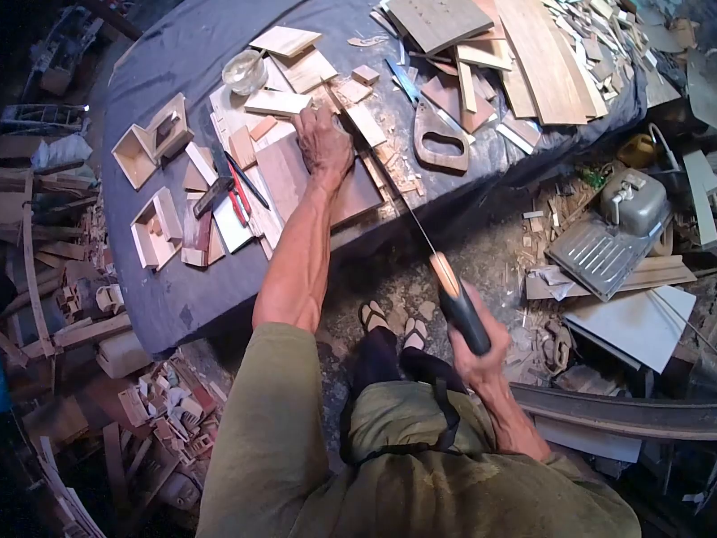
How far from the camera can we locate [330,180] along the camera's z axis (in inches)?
14.49

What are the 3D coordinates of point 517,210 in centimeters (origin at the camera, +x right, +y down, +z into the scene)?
(77.2, -28.8, 116.2)

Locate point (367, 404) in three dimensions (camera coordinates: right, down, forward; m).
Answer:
(0.014, 0.286, 0.531)

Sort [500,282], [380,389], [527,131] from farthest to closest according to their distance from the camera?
[500,282] → [380,389] → [527,131]

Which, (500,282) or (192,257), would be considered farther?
(500,282)

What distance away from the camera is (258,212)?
17.99 inches

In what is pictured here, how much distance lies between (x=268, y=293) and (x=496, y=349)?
263mm

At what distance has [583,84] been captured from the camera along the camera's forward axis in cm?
36.9

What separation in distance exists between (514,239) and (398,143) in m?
0.999

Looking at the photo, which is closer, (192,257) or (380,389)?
(192,257)

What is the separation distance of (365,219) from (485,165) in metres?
0.247

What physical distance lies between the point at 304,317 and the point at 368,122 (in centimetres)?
33.0

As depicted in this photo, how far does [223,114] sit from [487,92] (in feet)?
1.769

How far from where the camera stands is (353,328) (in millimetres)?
1283

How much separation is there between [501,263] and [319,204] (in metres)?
1.126

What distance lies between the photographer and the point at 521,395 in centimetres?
108.5

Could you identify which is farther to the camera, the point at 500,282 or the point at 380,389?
the point at 500,282

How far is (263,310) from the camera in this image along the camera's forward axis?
25.5 cm

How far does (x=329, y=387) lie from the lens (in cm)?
131.0

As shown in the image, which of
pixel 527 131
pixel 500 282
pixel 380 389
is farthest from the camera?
pixel 500 282

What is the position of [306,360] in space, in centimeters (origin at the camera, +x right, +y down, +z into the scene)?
(-4.5, 7.7, 22.1)

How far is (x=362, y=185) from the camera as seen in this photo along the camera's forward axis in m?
0.421

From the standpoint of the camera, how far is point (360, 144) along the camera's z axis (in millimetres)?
425
